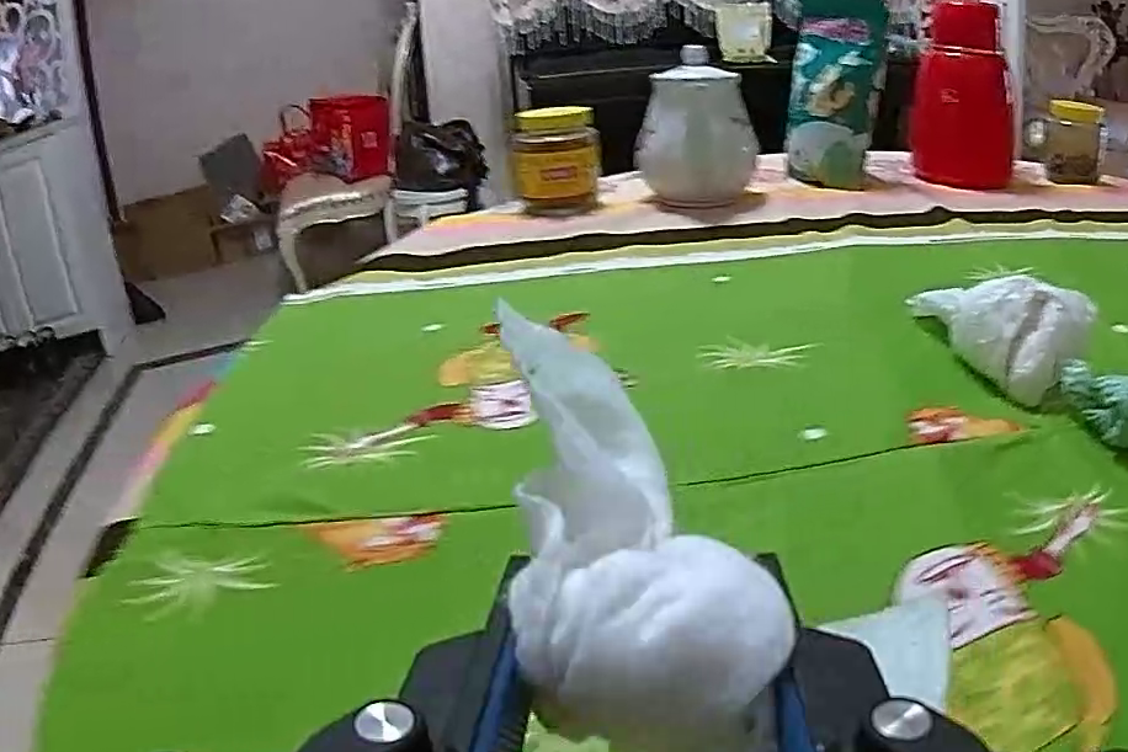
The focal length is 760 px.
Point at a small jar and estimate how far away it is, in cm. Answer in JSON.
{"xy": [1071, 138], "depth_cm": 86.0}
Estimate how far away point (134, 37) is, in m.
2.942
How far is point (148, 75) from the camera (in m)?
3.061
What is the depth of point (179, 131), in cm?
323.9
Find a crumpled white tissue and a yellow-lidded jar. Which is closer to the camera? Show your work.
Crumpled white tissue: at (650, 629), depth ≈ 8.7 cm
Yellow-lidded jar: at (553, 156), depth ≈ 76.6 cm
Compare the depths: 8.7 < 76.6
Closer to the camera: crumpled white tissue
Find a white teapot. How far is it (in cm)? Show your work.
Location: (696, 131)
Edge pixels: (643, 121), (755, 137)
Apparent span = √((755 - 643)² + (137 - 121)²) = 113 px
True span ≈ 11.7 cm
Depth = focal length · true span / apparent span = 760 · 11.7 / 113 = 78.7 cm
